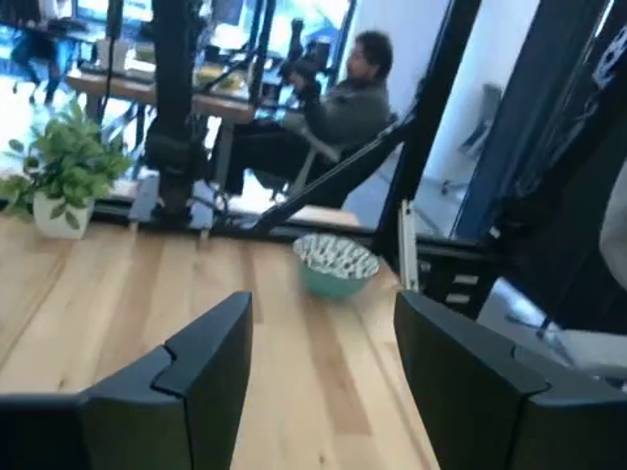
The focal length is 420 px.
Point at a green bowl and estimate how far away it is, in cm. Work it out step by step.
Pixel: (332, 253)
Edge pixels: (301, 259), (371, 276)
Span in pixels = √((371 - 301)² + (276 - 259)²) = 72 px
Physical span ≈ 10.1 cm
Distance from the camera = focal length · physical span / span in pixels = 420 · 10.1 / 72 = 58.9 cm
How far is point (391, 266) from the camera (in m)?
0.721
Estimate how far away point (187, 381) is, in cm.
6.2
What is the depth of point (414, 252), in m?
0.684
